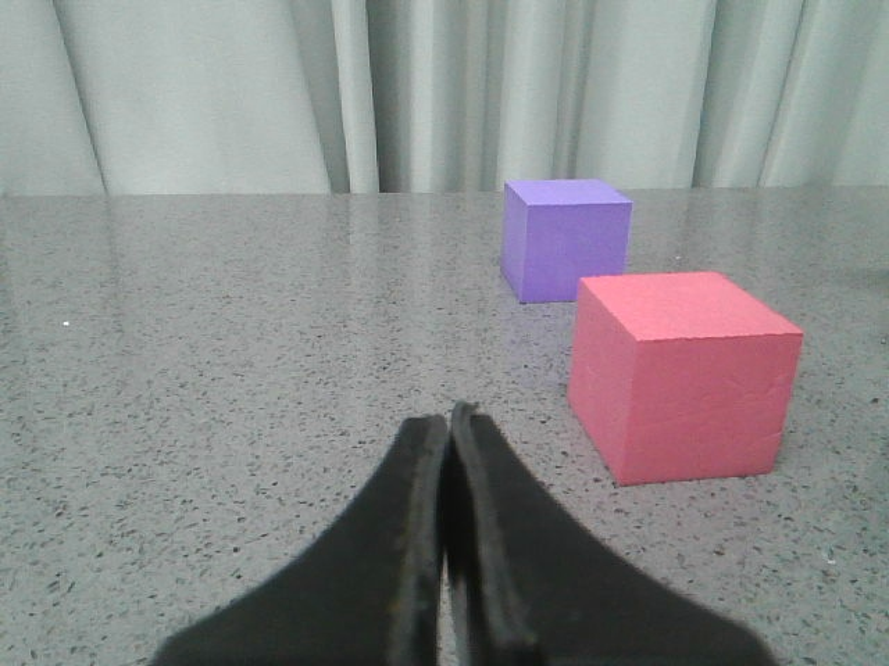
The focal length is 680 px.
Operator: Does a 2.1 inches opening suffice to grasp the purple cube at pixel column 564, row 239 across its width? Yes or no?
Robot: No
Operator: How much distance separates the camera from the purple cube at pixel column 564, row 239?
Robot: 15.2 inches
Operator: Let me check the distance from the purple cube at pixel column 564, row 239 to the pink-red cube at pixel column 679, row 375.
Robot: 6.5 inches
